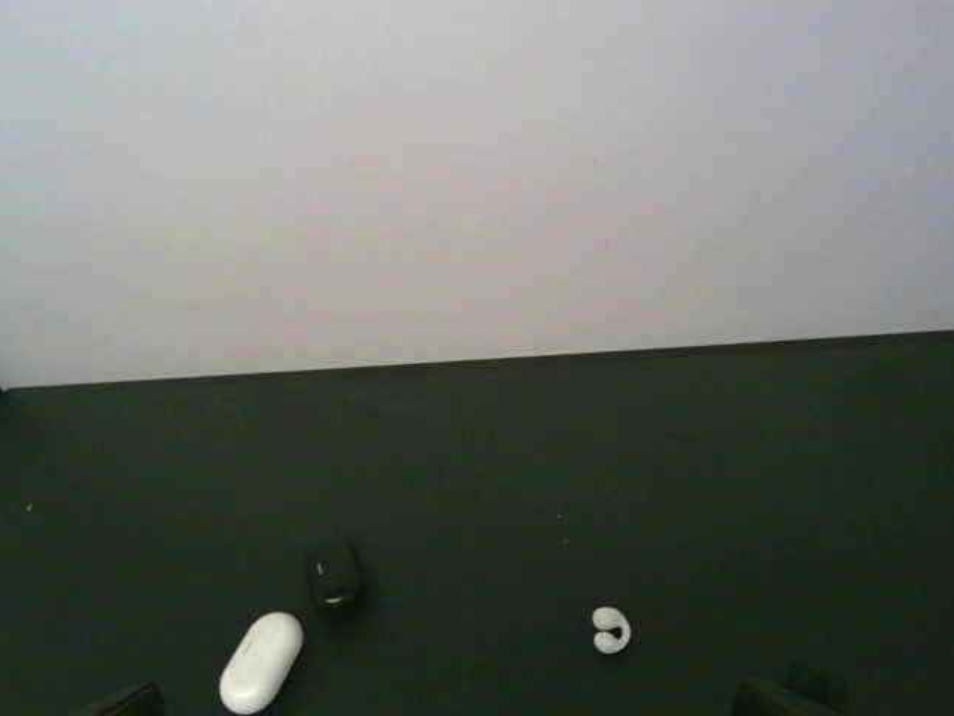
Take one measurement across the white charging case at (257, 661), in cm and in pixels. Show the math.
Physical span ≈ 3.7 cm
Opposite edges: (237, 650), (285, 676)
Apparent span = √((285 − 237)² + (676 − 650)²) = 55 px
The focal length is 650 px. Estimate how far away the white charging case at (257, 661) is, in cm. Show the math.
Depth = focal length × physical span / apparent span = 650 × 3.7 / 55 = 43.7 cm
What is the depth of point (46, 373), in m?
0.830
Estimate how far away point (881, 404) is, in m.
0.522
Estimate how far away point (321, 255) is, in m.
0.654
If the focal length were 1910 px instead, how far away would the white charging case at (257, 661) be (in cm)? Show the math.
Depth = focal length × physical span / apparent span = 1910 × 3.7 / 55 = 128.5 cm
